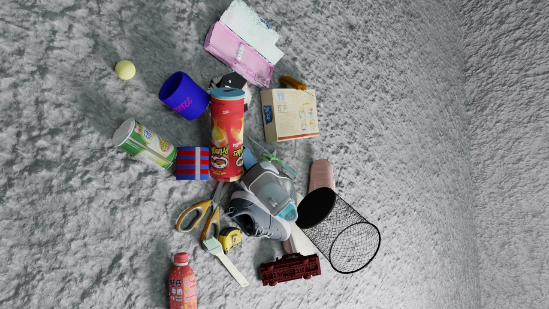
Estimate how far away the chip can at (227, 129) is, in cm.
95.0
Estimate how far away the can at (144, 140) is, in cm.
83.9
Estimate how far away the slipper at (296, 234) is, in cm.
120.8
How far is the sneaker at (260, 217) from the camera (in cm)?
106.3
